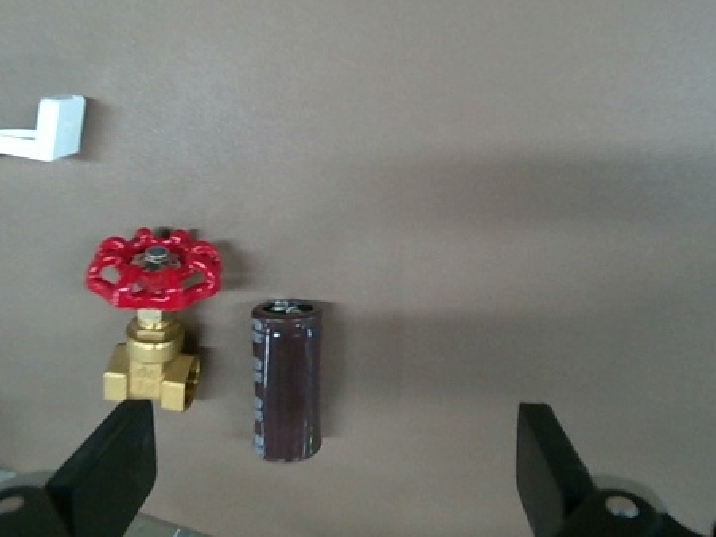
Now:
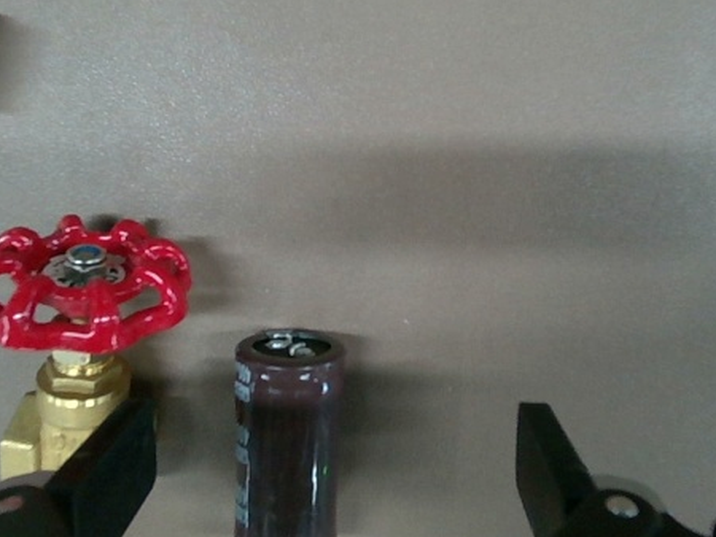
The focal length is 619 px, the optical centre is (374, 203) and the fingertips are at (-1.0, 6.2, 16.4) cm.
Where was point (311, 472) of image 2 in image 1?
[302, 387]
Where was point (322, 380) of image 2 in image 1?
[307, 327]
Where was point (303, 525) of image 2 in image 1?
[298, 421]
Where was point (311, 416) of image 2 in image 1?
[301, 350]
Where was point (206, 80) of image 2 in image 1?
[226, 136]
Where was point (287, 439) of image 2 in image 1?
[286, 366]
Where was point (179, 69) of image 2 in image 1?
[208, 129]
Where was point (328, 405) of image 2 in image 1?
[311, 344]
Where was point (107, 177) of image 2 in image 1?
[163, 202]
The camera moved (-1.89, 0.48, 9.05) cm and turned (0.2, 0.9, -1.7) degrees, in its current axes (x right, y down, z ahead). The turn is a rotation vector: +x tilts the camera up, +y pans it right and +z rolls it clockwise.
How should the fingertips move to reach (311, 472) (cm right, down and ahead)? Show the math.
Same point in image 1: (302, 387)
Lens distortion: small
Without the rotation = (302, 387) rotated by (-0.2, -0.9, 1.7) degrees = (287, 387)
Shift in y = 387 - 472 = -85 px
Pixels from centre = 387 - 203 = 184 px
Depth = (focal length × move down - pixels from centre × move ahead) / shift = (619 × 0.48 - 184 × 9.05) / (-85) = (297.12 - 1665.2) / (-85) = -1368.08 / (-85) = 16.1 cm
Right of the camera = (x - centre x) × depth / focal length = (311 - 374) × 16.1 / 619 = -1.6 cm
Down from the camera = (y - centre y) × depth / focal length = (472 - 203) × 16.1 / 619 = 7.0 cm
Offset = (right, down, depth) - fingertips = (-1.6, 7.0, 16.1) - (-1.0, 6.2, 16.4) = (-0.6, 0.8, -0.3) cm
Between the fingers? yes
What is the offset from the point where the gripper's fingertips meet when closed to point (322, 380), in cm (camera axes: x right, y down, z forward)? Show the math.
Same point in image 1: (307, 327)
Lens distortion: small
Without the rotation = (307, 327) rotated by (-0.2, -0.9, 1.7) degrees = (293, 327)
Shift in y = 327 - 380 = -53 px
Pixels from centre = 327 - 203 = 124 px
Depth = (focal length × move down - pixels from centre × move ahead) / shift = (619 × 0.48 - 124 × 9.05) / (-53) = (297.12 - 1122.2) / (-53) = -825.08 / (-53) = 15.6 cm
Right of the camera = (x - centre x) × depth / focal length = (322 - 374) × 15.6 / 619 = -1.3 cm
Down from the camera = (y - centre y) × depth / focal length = (380 - 203) × 15.6 / 619 = 4.5 cm
Offset = (right, down, depth) - fingertips = (-1.3, 4.5, 15.6) - (-1.0, 6.2, 16.4) = (-0.3, -1.7, -0.8) cm
Between the fingers? no
